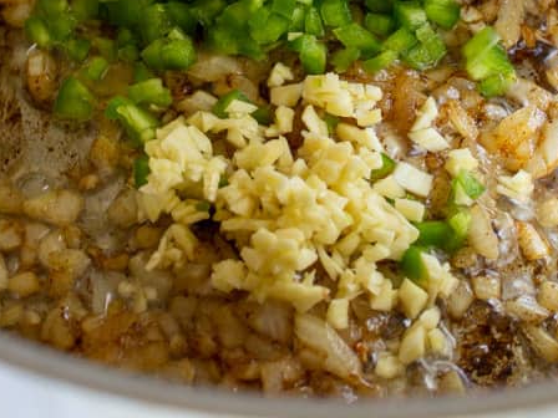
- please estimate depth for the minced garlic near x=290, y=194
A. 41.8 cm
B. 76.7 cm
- A
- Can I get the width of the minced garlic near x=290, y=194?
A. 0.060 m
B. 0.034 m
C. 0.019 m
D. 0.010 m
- A
